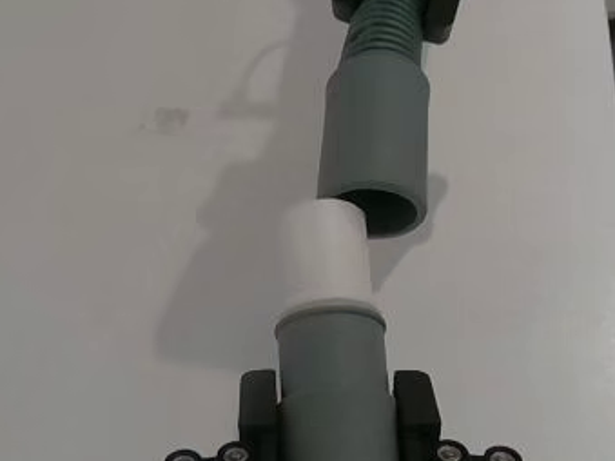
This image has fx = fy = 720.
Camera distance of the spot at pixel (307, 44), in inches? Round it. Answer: 16
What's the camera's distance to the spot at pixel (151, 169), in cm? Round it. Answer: 36
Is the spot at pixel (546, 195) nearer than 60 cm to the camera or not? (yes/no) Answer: Yes.
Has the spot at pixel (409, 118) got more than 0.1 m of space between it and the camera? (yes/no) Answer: Yes.
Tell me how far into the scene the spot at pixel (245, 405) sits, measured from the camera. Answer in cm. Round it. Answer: 16
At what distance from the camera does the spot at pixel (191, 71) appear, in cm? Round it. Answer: 40
